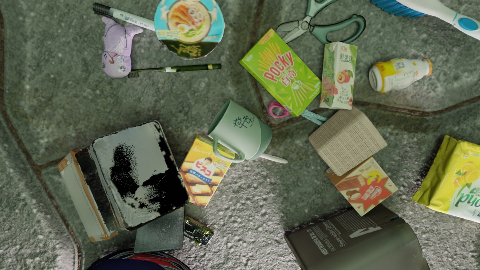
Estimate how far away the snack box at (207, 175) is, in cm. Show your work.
Edge pixels: (220, 144), (189, 201)
Real size ≈ 13.4 cm
Size in the image = √((220 - 189)² + (201 - 144)²) = 65 px
Focal length ≈ 340 px
Distance = focal length × real size / size in the image = 340 × 13.4 / 65 = 70.1 cm
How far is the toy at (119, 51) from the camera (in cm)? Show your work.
Edge pixels: (113, 19), (113, 78)
Real size ≈ 10.9 cm
Size in the image = 78 - 19 = 59 px
Distance = focal length × real size / size in the image = 340 × 10.9 / 59 = 62.8 cm
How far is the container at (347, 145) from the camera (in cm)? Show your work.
Edge pixels: (321, 158), (370, 121)
Real size ≈ 12.2 cm
Size in the image = √((370 - 321)² + (158 - 121)²) = 61 px
Distance = focal length × real size / size in the image = 340 × 12.2 / 61 = 68.0 cm
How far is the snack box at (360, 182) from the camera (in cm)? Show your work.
Edge pixels: (328, 168), (364, 214)
Real size ≈ 12.2 cm
Size in the image = √((364 - 328)² + (214 - 168)²) = 58 px
Distance = focal length × real size / size in the image = 340 × 12.2 / 58 = 71.5 cm
